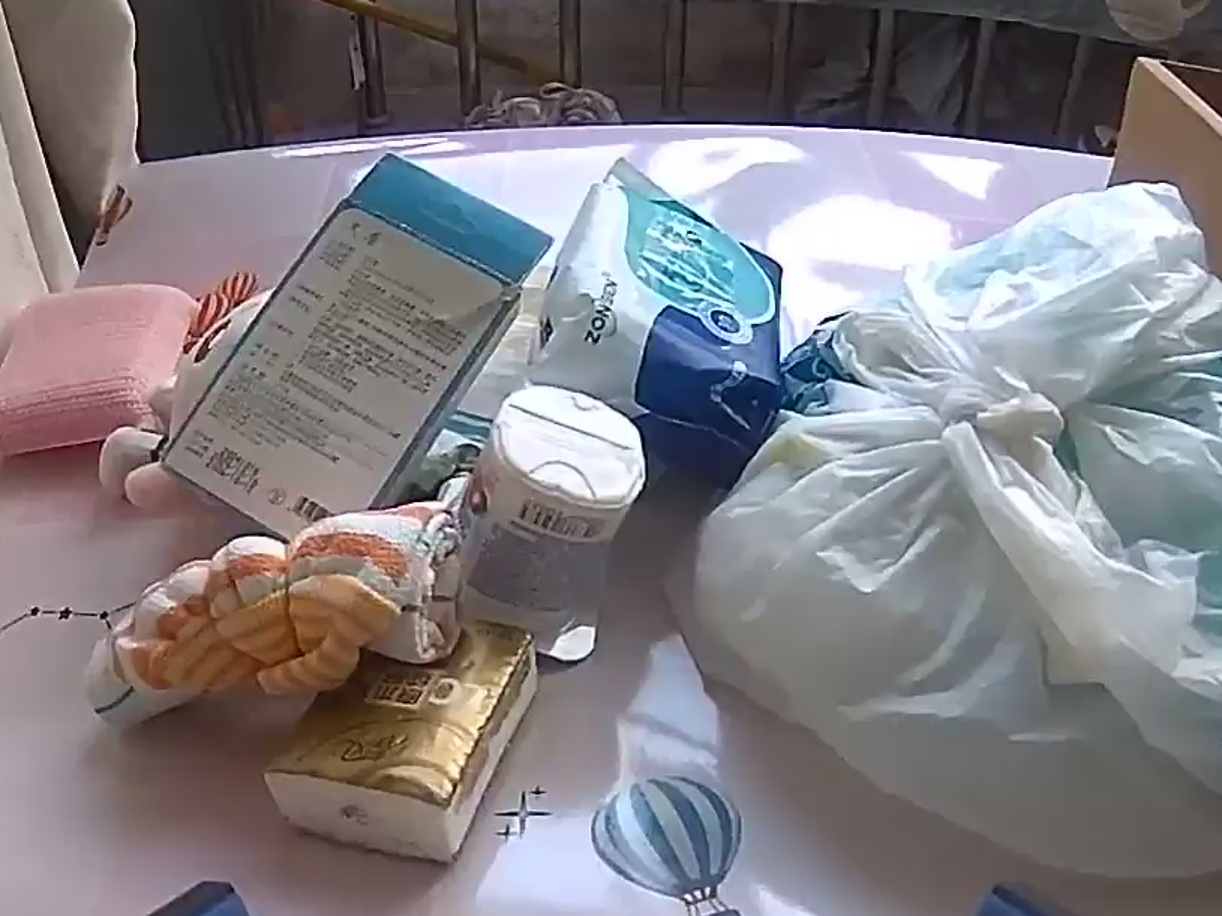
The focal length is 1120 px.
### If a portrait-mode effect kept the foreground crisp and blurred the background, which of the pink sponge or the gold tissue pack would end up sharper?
the gold tissue pack

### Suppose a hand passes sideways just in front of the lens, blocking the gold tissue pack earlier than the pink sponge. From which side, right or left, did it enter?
right

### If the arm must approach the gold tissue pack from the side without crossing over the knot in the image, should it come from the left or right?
left

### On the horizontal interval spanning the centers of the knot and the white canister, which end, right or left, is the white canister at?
left

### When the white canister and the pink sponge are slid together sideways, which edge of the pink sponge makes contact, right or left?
right

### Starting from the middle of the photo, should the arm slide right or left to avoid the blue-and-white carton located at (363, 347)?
right

